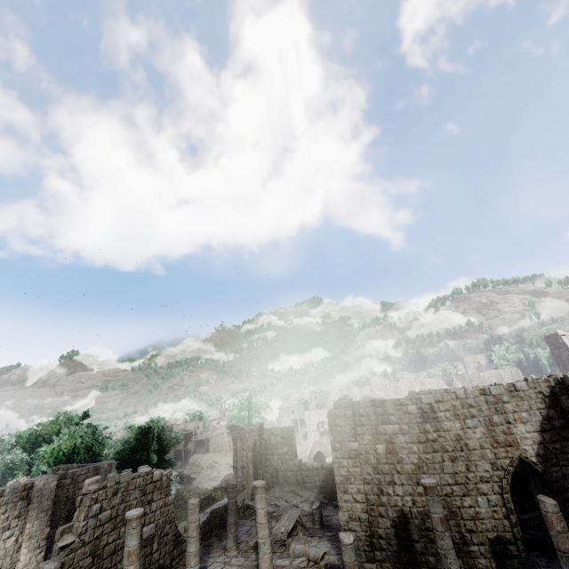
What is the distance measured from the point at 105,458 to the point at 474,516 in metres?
34.5

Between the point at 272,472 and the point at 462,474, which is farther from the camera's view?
the point at 272,472

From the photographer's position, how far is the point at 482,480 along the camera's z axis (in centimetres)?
1225

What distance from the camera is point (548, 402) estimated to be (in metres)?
12.4

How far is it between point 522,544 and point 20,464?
4831cm

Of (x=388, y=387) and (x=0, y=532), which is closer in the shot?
(x=0, y=532)

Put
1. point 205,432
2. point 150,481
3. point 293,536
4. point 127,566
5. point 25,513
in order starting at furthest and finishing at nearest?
1. point 205,432
2. point 25,513
3. point 293,536
4. point 150,481
5. point 127,566

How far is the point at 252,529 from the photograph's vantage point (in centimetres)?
1816

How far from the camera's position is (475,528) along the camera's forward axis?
38.8 feet

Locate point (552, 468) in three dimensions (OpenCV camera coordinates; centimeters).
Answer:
(1094, 753, 1161)

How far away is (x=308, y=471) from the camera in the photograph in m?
23.2

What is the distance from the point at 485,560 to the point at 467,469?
123 inches

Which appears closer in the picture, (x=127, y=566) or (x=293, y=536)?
(x=127, y=566)

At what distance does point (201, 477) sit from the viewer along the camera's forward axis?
6081cm

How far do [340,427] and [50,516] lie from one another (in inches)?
854

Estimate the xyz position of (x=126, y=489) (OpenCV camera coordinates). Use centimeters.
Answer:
(-724, 940, 1305)

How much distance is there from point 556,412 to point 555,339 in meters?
24.3

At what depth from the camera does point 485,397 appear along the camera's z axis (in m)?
13.2

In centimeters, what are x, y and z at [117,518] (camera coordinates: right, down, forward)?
(-725, 1019, 1238)

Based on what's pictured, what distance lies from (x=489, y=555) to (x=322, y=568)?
7.03m

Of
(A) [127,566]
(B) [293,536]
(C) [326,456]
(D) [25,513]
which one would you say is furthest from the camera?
(C) [326,456]

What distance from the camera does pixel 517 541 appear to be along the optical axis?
11.2 m

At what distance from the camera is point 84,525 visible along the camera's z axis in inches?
438
